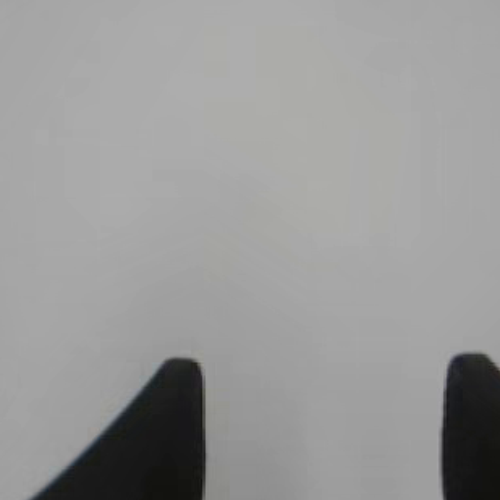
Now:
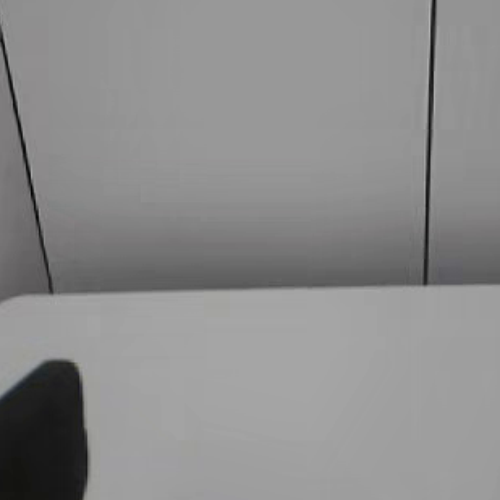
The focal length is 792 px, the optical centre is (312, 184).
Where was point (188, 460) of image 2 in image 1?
[268, 36]
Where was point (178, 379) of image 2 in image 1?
out of view
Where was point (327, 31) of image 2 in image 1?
out of view
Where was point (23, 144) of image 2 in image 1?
out of view
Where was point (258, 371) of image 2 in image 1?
out of view
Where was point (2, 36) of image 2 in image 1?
out of view
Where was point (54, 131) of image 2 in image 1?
out of view
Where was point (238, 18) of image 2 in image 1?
out of view
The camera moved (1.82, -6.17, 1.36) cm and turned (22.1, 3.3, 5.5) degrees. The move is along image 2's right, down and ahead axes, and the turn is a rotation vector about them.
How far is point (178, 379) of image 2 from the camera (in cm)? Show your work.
Match in image 1: out of view, so can't triangulate
Depth ≈ 55.3 cm
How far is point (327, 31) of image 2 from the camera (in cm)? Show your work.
Match in image 1: out of view, so can't triangulate
Depth ≈ 61.6 cm
